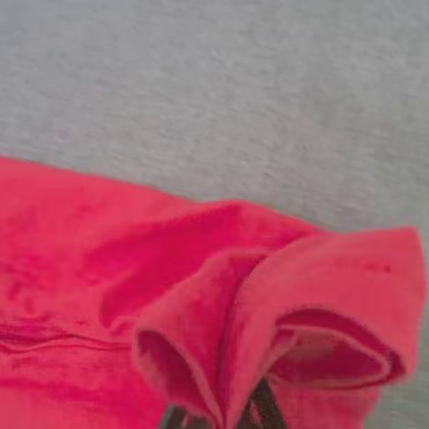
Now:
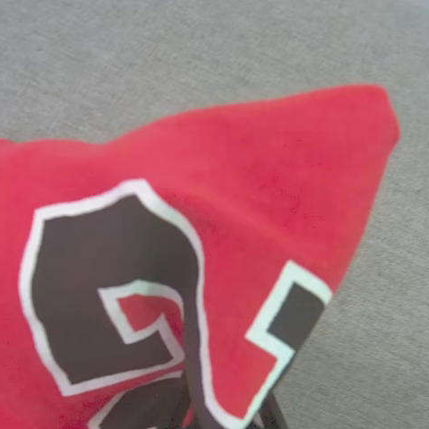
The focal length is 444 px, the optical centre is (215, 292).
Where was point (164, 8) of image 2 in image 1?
out of view
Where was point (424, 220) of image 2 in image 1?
out of view
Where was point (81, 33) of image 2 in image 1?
out of view
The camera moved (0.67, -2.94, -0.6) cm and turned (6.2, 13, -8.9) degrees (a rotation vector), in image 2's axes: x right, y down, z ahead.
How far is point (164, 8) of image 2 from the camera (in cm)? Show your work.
Same point in image 1: out of view, so can't triangulate
Depth by eye ≈ 22.8 cm
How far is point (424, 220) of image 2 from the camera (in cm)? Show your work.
Same point in image 1: out of view, so can't triangulate
Depth by eye ≈ 20.7 cm
